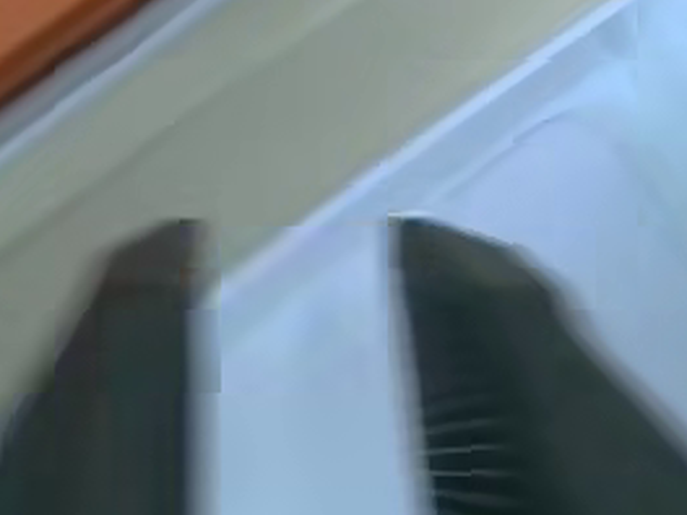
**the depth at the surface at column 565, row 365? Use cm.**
8 centimetres.

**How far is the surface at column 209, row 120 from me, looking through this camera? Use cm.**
16 centimetres.

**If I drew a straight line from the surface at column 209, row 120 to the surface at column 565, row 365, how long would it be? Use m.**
0.10 metres.

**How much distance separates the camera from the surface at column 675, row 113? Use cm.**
18 centimetres.

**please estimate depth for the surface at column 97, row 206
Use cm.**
16 centimetres.

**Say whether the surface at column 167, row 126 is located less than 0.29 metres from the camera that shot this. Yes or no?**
Yes.

